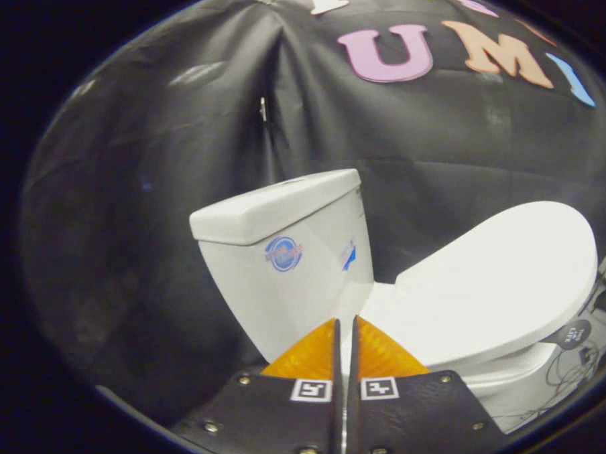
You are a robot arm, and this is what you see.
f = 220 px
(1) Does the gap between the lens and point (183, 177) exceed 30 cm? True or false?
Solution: true
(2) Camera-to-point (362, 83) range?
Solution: 57.3 cm
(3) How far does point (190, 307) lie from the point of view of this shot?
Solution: 47.9 cm
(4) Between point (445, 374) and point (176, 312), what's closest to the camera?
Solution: point (445, 374)
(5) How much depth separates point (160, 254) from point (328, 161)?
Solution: 26.9 cm
